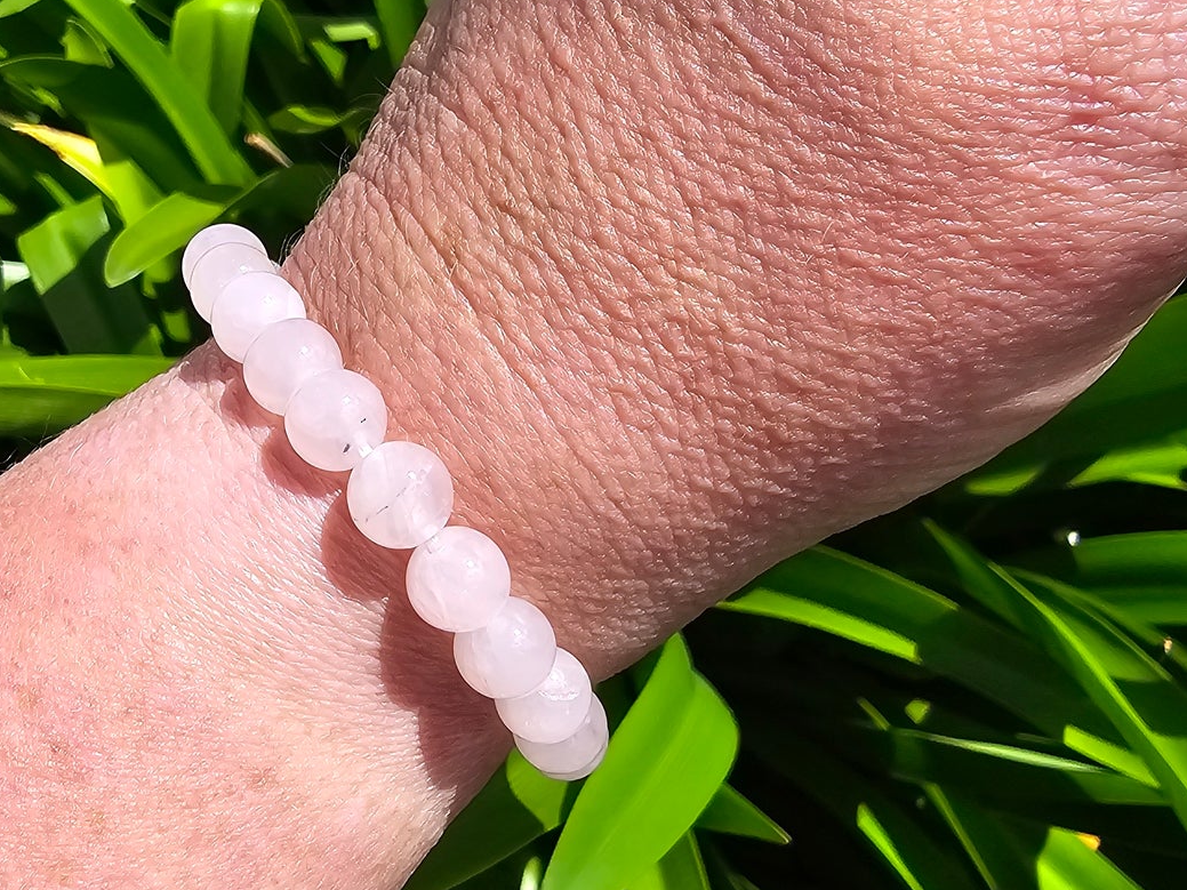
1. Point (x=551, y=318) is how far from the rose quartz bracelet at (x=395, y=499)? Roughly is fine.
roughly 24 mm
2. how far apart point (x=611, y=71) and point (x=793, y=9)
Roughly is fine.
roughly 18 mm
3. Depth to the rose quartz bracelet at (x=395, y=499), please. Roughly is fine.
roughly 141 mm
4. what depth is point (x=160, y=670) at
Roughly is fine.
roughly 140 mm
5. Could you estimate how far point (x=611, y=71) is from the camera? Roughly is fine.
roughly 140 mm
6. Please report the distance between the lens and point (x=793, y=9). Roughly is fine.
roughly 129 mm
